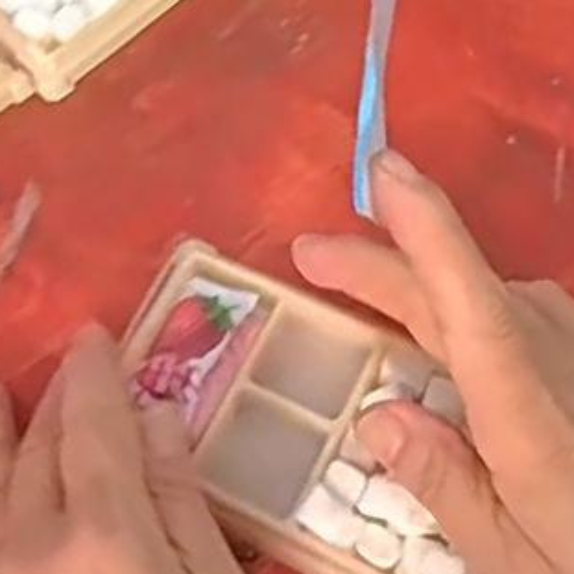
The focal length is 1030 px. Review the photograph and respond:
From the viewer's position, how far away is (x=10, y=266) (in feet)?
1.15

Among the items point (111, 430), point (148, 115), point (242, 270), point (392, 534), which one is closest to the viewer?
point (111, 430)

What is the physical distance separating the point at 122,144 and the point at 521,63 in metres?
0.15

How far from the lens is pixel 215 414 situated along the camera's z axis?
0.32 meters

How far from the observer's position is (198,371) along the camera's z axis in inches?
12.46

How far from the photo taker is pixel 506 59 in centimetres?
38.2

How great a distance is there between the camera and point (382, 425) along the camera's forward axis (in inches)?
11.11

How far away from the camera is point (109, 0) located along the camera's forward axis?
0.39 metres

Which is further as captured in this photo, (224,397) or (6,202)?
(6,202)

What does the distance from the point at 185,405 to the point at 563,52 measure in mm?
193

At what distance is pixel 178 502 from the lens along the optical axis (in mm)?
272

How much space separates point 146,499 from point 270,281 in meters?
0.10

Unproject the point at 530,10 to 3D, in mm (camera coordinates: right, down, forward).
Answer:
(92, -105, 392)

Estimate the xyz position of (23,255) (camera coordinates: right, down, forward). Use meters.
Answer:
(-0.091, -0.011, 0.351)

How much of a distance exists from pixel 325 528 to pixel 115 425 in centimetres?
6.8

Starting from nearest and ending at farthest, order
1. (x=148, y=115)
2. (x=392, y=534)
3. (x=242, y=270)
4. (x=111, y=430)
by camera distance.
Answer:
(x=111, y=430) < (x=392, y=534) < (x=242, y=270) < (x=148, y=115)

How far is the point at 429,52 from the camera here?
380 millimetres

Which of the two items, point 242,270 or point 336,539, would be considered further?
point 242,270

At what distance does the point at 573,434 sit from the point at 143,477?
0.354 feet

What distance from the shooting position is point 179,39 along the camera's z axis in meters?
0.39

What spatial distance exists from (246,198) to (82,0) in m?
0.10

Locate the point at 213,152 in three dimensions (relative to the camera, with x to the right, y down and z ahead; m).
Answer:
(-0.026, -0.048, 0.364)
